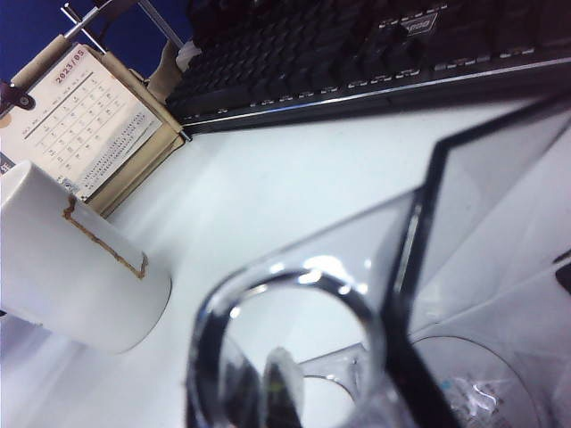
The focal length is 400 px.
What's the camera's distance to the desk calendar at pixel <90, 125>? No need to be exact. Say it as you would aloud.
Answer: forty-three centimetres
How far is it from the mug at pixel <72, 268> over to the desk calendar at pixel <90, 125>? No need to be exact. Say it as you would aloud.
Answer: twenty-four centimetres
Say the depth of the mug at pixel <72, 268>. No need to be exact. Say it as you would aloud.
Answer: twenty-four centimetres
